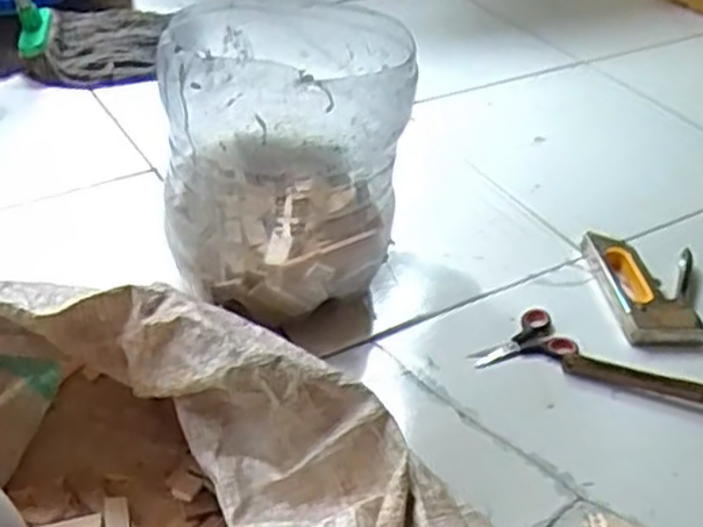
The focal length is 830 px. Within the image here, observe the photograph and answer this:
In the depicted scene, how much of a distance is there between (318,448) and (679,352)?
1.519ft

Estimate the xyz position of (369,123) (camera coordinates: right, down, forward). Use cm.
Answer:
(1.5, -12.1, 71.2)

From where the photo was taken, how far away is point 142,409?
29.89 inches

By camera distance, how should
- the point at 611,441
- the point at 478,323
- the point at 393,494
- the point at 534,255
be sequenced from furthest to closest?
the point at 534,255
the point at 478,323
the point at 611,441
the point at 393,494

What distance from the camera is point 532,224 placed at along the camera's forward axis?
106.2cm

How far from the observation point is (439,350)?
869 mm

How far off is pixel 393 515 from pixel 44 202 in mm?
652

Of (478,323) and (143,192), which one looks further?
(143,192)

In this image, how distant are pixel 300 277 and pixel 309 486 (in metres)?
0.27

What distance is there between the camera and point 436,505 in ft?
2.25

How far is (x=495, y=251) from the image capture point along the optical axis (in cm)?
100.3

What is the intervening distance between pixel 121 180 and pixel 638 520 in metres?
0.72

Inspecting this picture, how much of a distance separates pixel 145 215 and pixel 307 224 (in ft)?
1.20

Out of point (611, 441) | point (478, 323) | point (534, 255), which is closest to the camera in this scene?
point (611, 441)

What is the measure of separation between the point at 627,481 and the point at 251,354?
0.38 m

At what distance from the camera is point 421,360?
33.66 inches

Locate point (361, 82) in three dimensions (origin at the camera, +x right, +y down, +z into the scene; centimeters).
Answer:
(0.8, -15.2, 69.6)

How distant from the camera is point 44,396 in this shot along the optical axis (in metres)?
0.73

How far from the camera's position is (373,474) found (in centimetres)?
58.5

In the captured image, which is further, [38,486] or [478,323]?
[478,323]

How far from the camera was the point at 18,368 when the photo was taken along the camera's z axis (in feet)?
2.31

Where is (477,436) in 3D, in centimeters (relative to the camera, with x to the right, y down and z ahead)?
(11.7, 16.2, 78.7)
